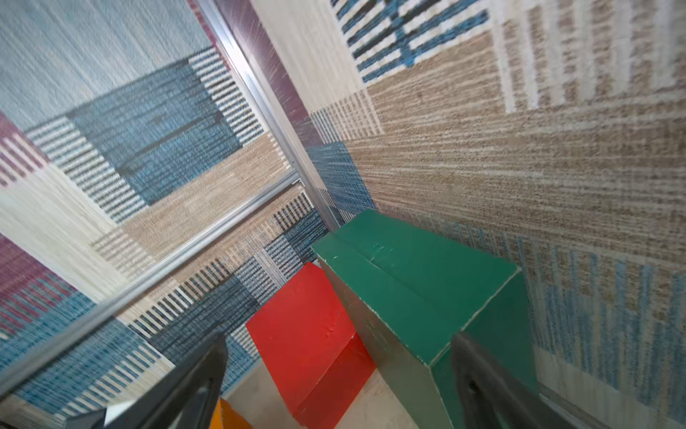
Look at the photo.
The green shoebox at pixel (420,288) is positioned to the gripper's right.
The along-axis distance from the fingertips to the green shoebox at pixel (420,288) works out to 11.5 cm.
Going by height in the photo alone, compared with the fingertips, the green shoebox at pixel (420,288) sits higher.
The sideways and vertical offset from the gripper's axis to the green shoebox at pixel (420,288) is 7.7 cm right and 7.6 cm down.
